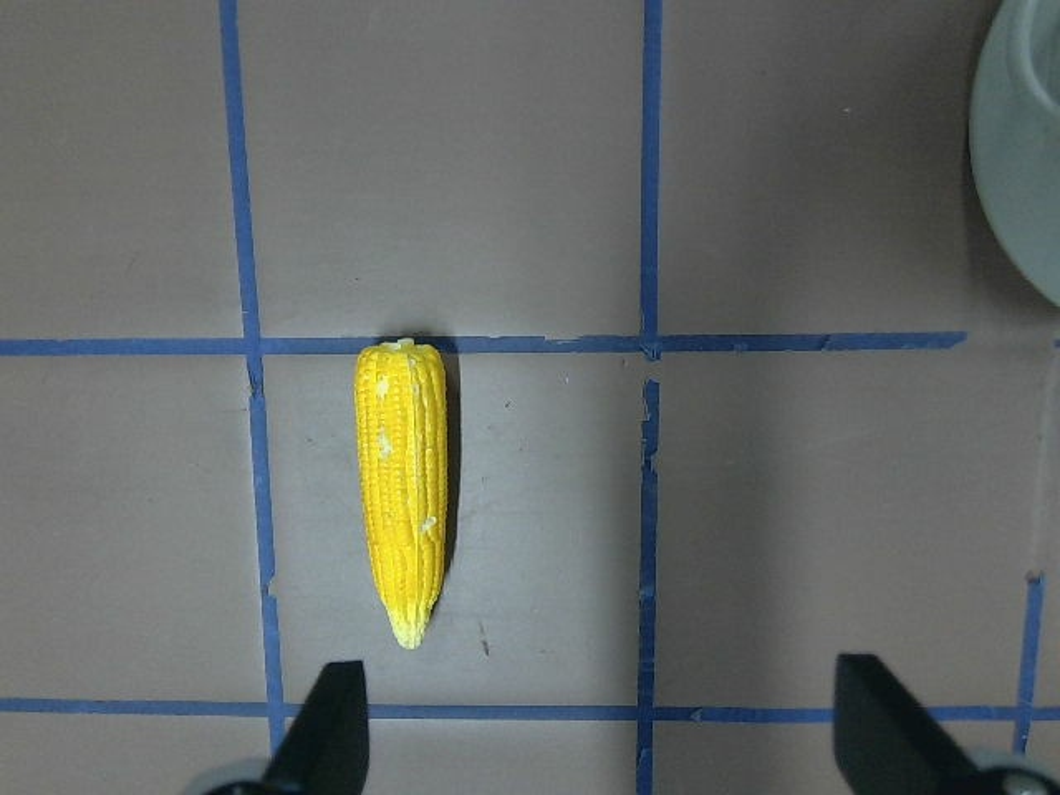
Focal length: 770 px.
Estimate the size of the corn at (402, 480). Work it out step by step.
True size ≈ 18.9 cm
Edges: (397, 342), (409, 648)
Apparent size = √((409 - 397)² + (648 - 342)²) = 306 px
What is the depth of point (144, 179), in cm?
44.9
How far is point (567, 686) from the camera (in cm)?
49.4
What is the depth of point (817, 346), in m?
0.453
